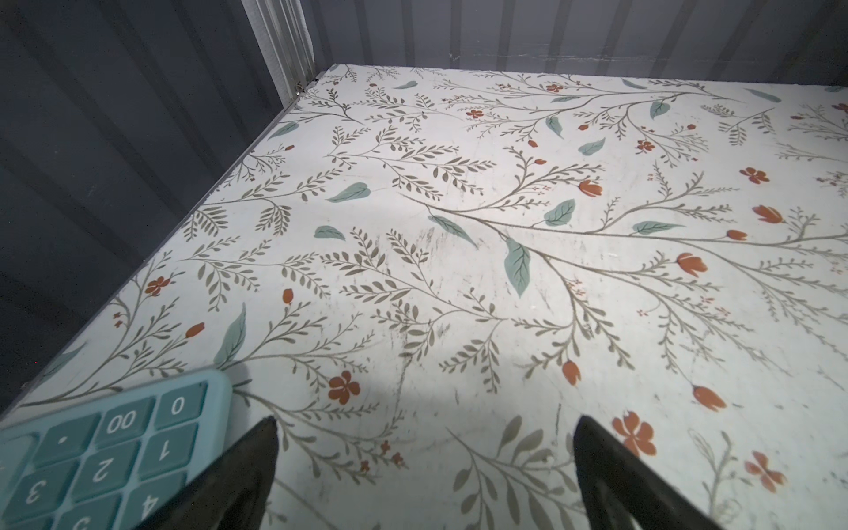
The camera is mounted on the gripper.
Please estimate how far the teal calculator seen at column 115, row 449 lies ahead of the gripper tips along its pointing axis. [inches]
0.5 in.

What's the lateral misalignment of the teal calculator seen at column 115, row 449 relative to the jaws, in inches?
4.7 in left.

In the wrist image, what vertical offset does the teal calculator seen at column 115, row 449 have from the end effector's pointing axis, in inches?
0.9 in down.

